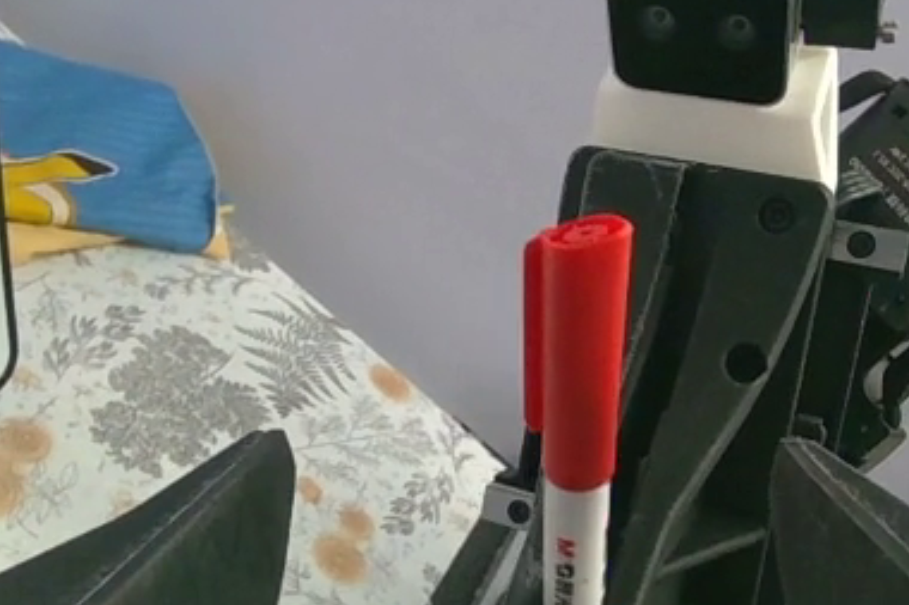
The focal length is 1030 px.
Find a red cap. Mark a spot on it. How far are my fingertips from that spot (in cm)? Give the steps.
Where the fingertips would meet: at (535, 451), depth ≈ 14.9 cm
Red cap: at (584, 249), depth ≈ 13.3 cm
Ahead = object depth − fingertip depth = 13.3 − 14.9 = -1.6 cm
Right of the fingertips ≈ 0.7 cm
Down from the fingertips ≈ -2.8 cm
Distance = √(ahead² + right² + down²) = √((-1.6)² + 0.7² + (-2.8)²) = 3.3 cm
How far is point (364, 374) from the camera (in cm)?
83.6
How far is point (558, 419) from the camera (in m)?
0.145
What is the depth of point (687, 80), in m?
0.236
